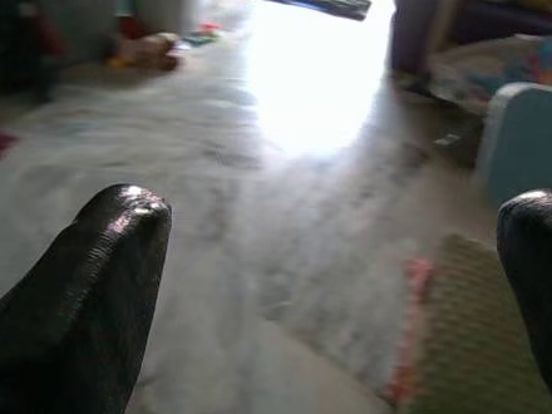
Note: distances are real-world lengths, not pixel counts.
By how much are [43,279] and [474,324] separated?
626 mm

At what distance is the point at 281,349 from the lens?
1.03 m

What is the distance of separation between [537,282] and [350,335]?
102.4 cm

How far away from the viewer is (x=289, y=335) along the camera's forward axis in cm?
105.6

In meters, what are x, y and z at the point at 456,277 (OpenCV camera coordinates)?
(0.236, 0.093, 0.665)

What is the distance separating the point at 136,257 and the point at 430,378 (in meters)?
0.57

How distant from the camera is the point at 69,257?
0.242 feet

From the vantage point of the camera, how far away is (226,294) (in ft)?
3.66

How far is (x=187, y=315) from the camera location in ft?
3.49

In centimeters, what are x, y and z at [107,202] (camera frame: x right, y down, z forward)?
(-3.0, -0.1, 9.2)

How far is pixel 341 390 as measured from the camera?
0.98 metres

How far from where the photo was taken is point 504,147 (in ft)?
2.17

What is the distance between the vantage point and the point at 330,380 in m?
0.99

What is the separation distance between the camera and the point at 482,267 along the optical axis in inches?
26.62

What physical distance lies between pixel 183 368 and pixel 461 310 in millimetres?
557

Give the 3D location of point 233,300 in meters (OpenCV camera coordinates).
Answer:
(-0.087, 0.198, 1.107)

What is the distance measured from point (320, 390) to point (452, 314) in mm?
426
